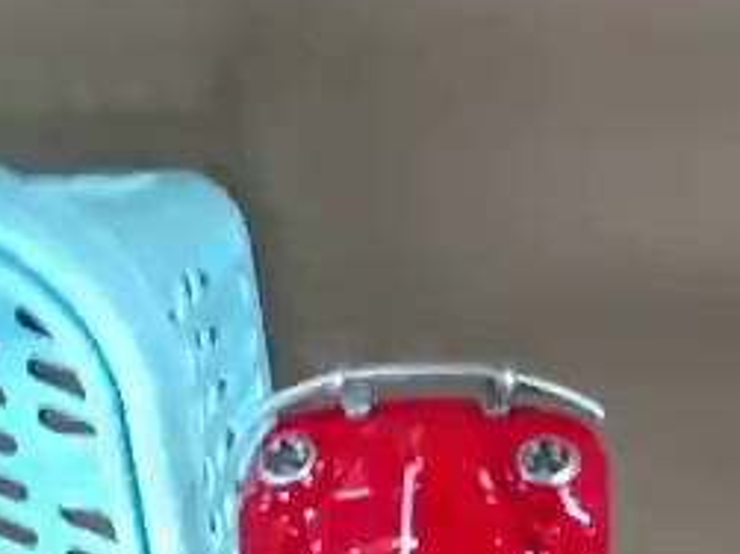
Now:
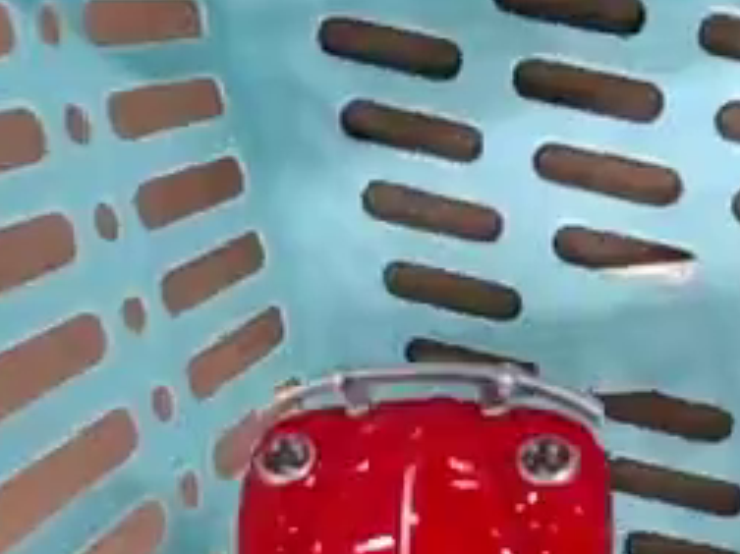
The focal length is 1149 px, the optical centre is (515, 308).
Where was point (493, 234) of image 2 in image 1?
[0, 402]
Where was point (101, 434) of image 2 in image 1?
out of view
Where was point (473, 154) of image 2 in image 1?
out of view
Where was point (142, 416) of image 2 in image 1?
out of view
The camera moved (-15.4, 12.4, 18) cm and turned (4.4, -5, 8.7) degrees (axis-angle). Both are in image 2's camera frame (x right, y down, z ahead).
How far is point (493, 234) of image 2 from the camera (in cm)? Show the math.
Match in image 1: (0, 402)
Lens distortion: small
With the camera's turn undone = (0, 402) rotated by (-4.4, 5, -8.7) degrees = (137, 555)
Shift in x = 137 - 493 = -356 px
Pixels from centre = 137 - 515 = -378 px
Depth = (focal length × move right - pixels from centre × move ahead) / shift = (1149 × (-15.4) - (-378) × 18) / (-356) = (-17694.6 - (-6804)) / (-356) = -10890.6 / (-356) = 30.6 cm
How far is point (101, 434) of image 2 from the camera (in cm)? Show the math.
Match in image 1: out of view, so can't triangulate
Estimated depth ≈ 21.1 cm
